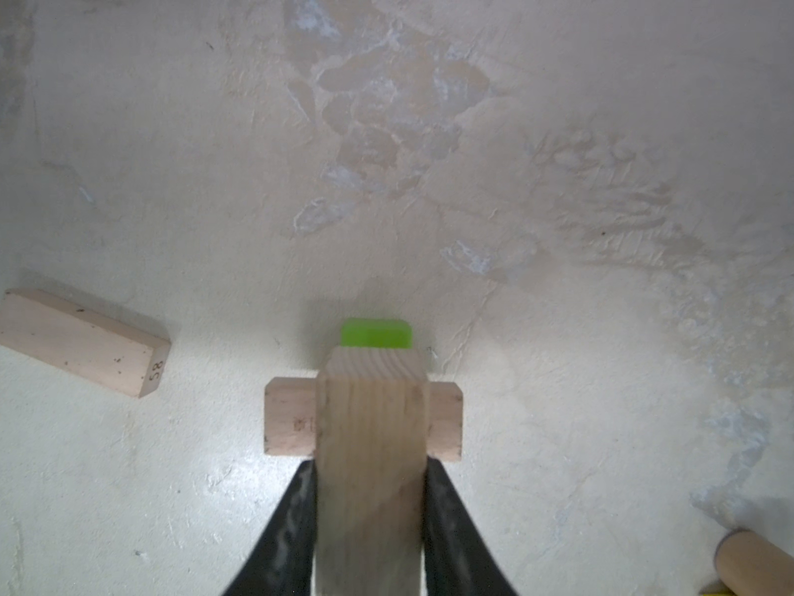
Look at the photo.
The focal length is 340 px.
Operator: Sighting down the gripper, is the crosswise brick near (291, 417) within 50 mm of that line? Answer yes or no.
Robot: Yes.
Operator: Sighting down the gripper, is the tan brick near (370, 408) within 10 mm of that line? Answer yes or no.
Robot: No.
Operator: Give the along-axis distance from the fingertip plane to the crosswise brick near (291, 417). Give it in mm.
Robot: 32
